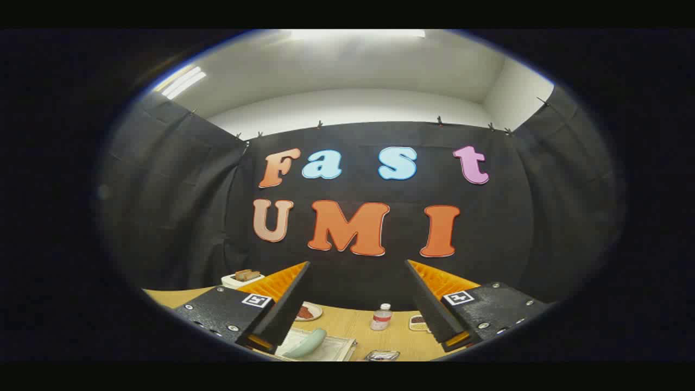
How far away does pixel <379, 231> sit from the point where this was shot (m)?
0.691 m
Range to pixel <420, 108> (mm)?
1124 mm
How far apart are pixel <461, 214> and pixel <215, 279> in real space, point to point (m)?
1.352 m
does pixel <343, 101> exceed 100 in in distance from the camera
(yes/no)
No
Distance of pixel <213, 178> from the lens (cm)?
80.9 cm
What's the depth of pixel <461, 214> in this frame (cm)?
62.9 cm
